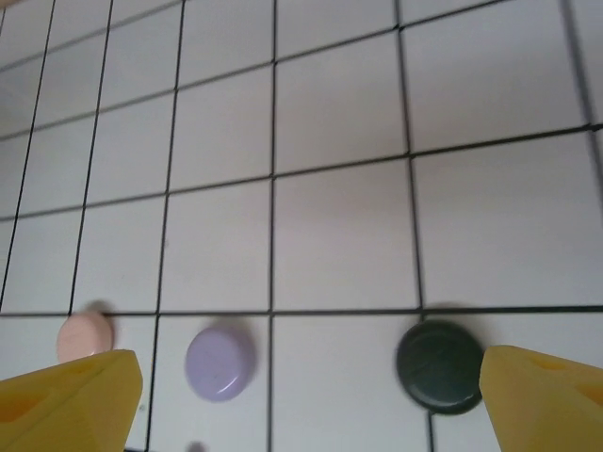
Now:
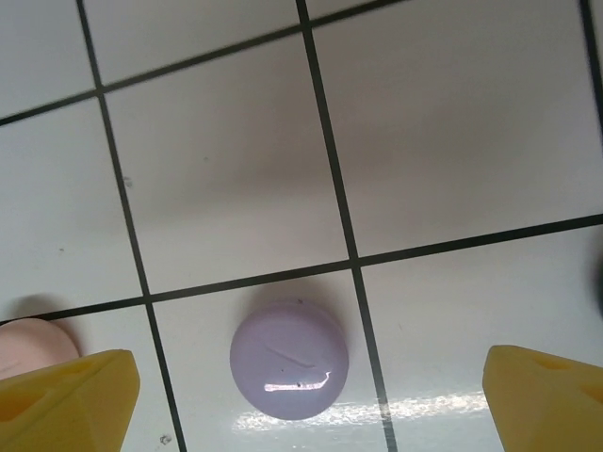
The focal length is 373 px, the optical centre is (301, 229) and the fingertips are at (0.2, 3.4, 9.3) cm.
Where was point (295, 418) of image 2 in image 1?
[213, 402]
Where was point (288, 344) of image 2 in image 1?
[218, 352]
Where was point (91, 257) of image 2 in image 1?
[136, 283]
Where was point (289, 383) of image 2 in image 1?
[214, 378]
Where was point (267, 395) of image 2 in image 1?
[200, 382]
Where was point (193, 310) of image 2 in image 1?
[179, 325]
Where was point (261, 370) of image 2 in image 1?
[200, 366]
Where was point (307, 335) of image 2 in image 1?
[229, 349]
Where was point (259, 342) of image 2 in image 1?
[203, 348]
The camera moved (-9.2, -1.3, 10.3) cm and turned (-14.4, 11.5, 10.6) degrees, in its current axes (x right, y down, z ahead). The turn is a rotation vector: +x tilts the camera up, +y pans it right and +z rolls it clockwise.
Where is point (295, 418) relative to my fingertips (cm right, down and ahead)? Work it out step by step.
Same point in image 1: (213, 402)
Lens distortion: small
With the camera's turn undone = (213, 402) rotated by (14.4, -11.5, -10.6) degrees = (166, 324)
Shift in x = 166 − 295 = -129 px
Pixels from centre = 166 − 301 = -135 px
Depth = (focal length × move right − pixels from centre × move ahead) / shift = (373 × (-9.2) − (-135) × 10.3) / (-129) = (-3431.6 − (-1390.5)) / (-129) = -2041.1 / (-129) = 15.8 cm
Right of the camera = (x − centre x) × depth / focal length = (295 − 301) × 15.8 / 373 = -0.3 cm
Down from the camera = (y − centre y) × depth / focal length = (418 − 229) × 15.8 / 373 = 8.0 cm
Offset = (right, down, depth) − fingertips = (-0.3, 8.0, 15.8) − (0.2, 3.4, 9.3) = (-0.5, 4.6, 6.5) cm
Would the fingertips close on that exact spot? no
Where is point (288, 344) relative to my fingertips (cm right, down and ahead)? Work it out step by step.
Same point in image 1: (218, 352)
Lens distortion: small
With the camera's turn undone = (218, 352) rotated by (14.4, -11.5, -10.6) degrees = (158, 279)
Shift in x = 158 − 288 = -130 px
Pixels from centre = 158 − 301 = -143 px
Depth = (focal length × move right − pixels from centre × move ahead) / shift = (373 × (-9.2) − (-143) × 10.3) / (-130) = (-3431.6 − (-1472.9)) / (-130) = -1958.7 / (-130) = 15.1 cm
Right of the camera = (x − centre x) × depth / focal length = (288 − 301) × 15.1 / 373 = -0.5 cm
Down from the camera = (y − centre y) × depth / focal length = (344 − 229) × 15.1 / 373 = 4.7 cm
Offset = (right, down, depth) − fingertips = (-0.5, 4.7, 15.1) − (0.2, 3.4, 9.3) = (-0.7, 1.3, 5.8) cm
Would the fingertips close on that exact spot? no
